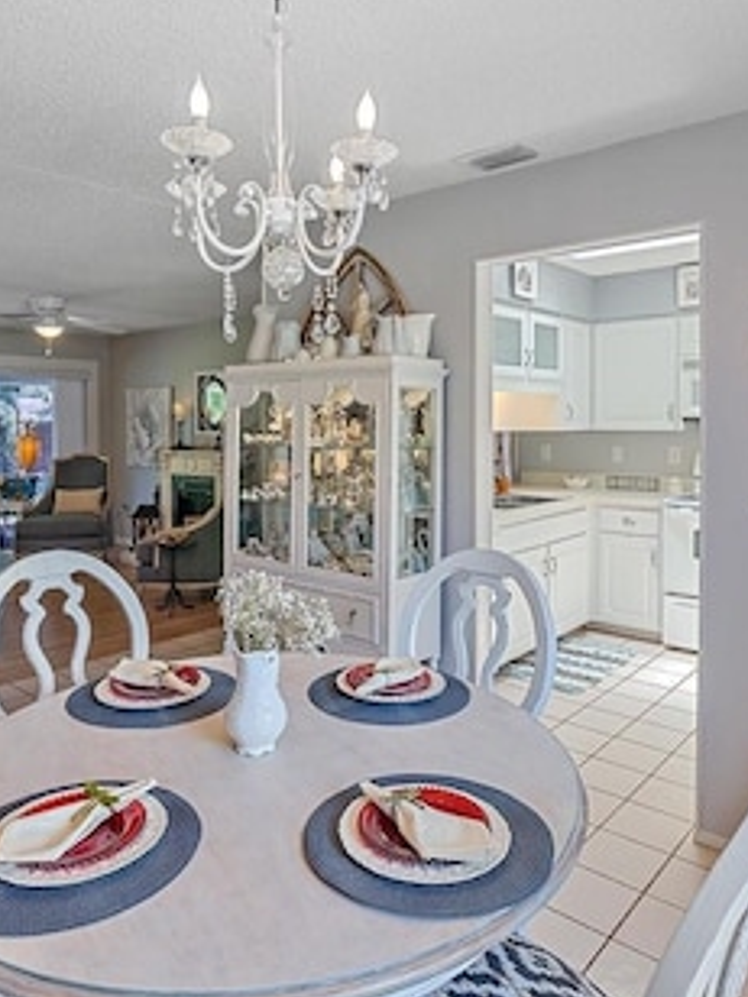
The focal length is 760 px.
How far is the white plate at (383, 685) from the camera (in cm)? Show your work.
Edges: (333, 683), (446, 683)
Actual size ≈ 26.5 cm
Size in pixels = 446 − 333 = 113 px
Distance from the camera = focal length × actual size / size in pixels = 760 × 26.5 / 113 = 178.2 cm
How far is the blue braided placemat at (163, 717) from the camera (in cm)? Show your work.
Edges: (64, 707), (234, 690)
Actual size ≈ 37.8 cm
Size in pixels = √((234 − 64)² + (707 − 690)²) = 171 px
Distance from the camera = focal length × actual size / size in pixels = 760 × 37.8 / 171 = 168.0 cm
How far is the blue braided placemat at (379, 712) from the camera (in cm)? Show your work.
Edges: (306, 694), (470, 702)
Actual size ≈ 36.8 cm
Size in pixels = √((470 − 306)² + (702 − 694)²) = 164 px
Distance from the camera = focal length × actual size / size in pixels = 760 × 36.8 / 164 = 170.5 cm
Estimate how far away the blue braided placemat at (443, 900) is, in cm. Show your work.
Edges: (300, 847), (554, 847)
Actual size ≈ 36.0 cm
Size in pixels = 554 − 300 = 254 px
Distance from the camera = focal length × actual size / size in pixels = 760 × 36.0 / 254 = 107.7 cm
